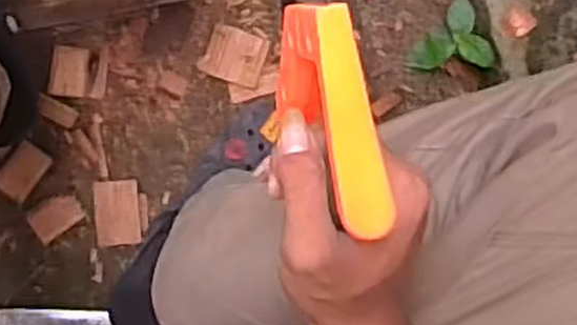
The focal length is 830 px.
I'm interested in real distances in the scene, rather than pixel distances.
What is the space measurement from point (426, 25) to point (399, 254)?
0.50 m

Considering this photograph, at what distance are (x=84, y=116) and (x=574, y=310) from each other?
0.50m

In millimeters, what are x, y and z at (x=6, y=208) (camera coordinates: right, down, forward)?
(-271, 45, 780)

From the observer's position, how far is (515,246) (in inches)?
18.75

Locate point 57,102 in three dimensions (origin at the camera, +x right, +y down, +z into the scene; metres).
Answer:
(-0.226, -0.058, 0.790)

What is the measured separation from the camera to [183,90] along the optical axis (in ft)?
2.67

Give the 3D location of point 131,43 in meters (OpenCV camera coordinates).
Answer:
(-0.155, -0.117, 0.800)

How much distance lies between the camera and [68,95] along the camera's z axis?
791 mm

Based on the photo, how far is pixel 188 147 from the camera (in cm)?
81.1

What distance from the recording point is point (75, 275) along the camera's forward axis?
2.601 ft

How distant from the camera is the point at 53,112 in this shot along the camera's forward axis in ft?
2.59

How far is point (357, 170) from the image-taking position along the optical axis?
13.96 inches

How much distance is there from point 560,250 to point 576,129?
0.221ft

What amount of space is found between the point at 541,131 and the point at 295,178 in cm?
18.4

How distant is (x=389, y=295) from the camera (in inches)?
15.90

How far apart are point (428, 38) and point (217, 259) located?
348 millimetres

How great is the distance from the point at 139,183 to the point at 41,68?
0.484ft

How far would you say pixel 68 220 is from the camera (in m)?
0.80
